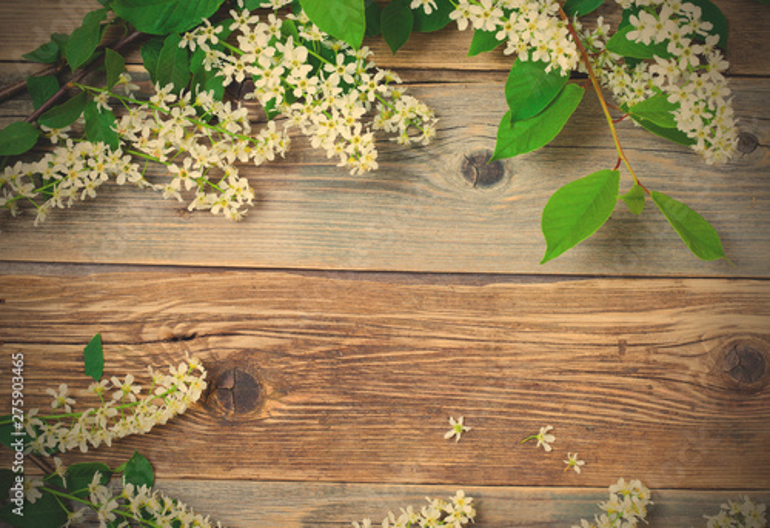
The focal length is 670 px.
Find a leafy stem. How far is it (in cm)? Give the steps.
Pixel: (601, 97)
Edges: (561, 6), (647, 193)
Size in pixels = √((647 - 561)² + (193 - 6)²) = 206 px
Real size ≈ 10.3 cm
Depth = focal length × real size / size in pixels = 670 × 10.3 / 206 = 33.5 cm
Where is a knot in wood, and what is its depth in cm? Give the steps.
Pixel: (236, 391)
Edges: (211, 384), (257, 397)
Size in pixels = √((257 - 211)² + (397 - 384)²) = 48 px
Real size ≈ 2.7 cm
Depth = focal length × real size / size in pixels = 670 × 2.7 / 48 = 37.7 cm
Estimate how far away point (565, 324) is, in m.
0.365
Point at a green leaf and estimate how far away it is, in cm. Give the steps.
Pixel: (578, 211)
Edges: (541, 262), (616, 171)
Size in pixels = √((616 - 541)² + (262 - 171)²) = 118 px
Real size ≈ 5.7 cm
Depth = focal length × real size / size in pixels = 670 × 5.7 / 118 = 32.4 cm
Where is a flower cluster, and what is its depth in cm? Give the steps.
Pixel: (114, 410)
Edges: (31, 437), (204, 380)
Size in pixels = √((204 - 31)² + (437 - 380)²) = 182 px
Real size ≈ 9.6 cm
Depth = focal length × real size / size in pixels = 670 × 9.6 / 182 = 35.3 cm
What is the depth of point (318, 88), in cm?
34.0
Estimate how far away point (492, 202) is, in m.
0.363
